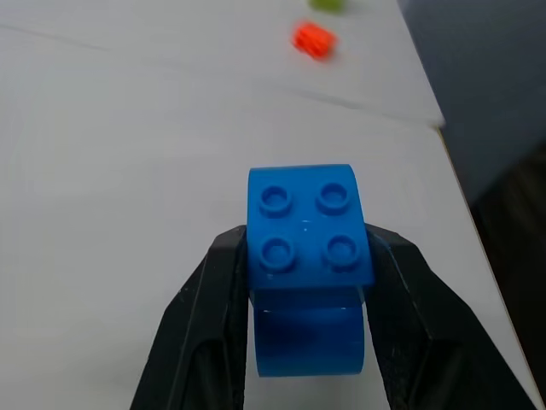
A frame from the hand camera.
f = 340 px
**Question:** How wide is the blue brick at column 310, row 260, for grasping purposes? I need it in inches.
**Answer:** roughly 1.2 inches

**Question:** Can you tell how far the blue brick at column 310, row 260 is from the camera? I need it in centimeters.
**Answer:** roughly 8.2 centimeters

